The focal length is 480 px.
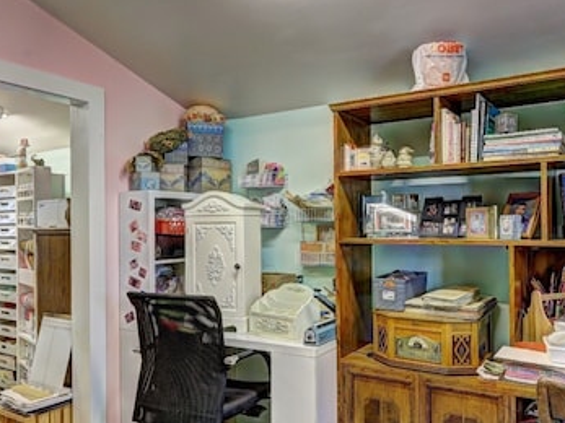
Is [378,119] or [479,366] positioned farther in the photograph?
[378,119]

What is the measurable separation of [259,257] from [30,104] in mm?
2079

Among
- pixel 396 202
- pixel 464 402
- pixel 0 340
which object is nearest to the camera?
pixel 464 402

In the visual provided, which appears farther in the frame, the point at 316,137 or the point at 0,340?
the point at 0,340

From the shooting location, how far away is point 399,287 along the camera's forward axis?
85.9 inches

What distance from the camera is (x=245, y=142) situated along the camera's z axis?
321 cm

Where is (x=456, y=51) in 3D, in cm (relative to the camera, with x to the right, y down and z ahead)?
(77, -70, 209)

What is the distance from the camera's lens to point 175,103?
318 cm

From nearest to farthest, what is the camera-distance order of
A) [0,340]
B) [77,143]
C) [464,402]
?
[464,402] → [77,143] → [0,340]

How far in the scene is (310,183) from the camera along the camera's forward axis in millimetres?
2907

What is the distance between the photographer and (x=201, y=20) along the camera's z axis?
2.40 meters

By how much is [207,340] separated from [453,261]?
4.23 ft

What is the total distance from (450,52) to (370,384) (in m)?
1.55

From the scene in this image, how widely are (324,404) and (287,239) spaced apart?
113 cm

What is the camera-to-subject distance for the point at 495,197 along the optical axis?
226 cm

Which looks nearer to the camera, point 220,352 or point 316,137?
point 220,352

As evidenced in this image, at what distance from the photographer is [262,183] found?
3.01 metres

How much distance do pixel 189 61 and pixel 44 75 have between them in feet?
2.33

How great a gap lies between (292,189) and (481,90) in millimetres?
1315

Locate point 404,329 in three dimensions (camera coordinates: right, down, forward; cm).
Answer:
(57, 55, 211)

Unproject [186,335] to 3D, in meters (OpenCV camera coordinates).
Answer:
(-0.42, 0.56, 2.14)

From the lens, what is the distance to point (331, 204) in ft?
8.94

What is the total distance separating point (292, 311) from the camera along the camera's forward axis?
7.65ft
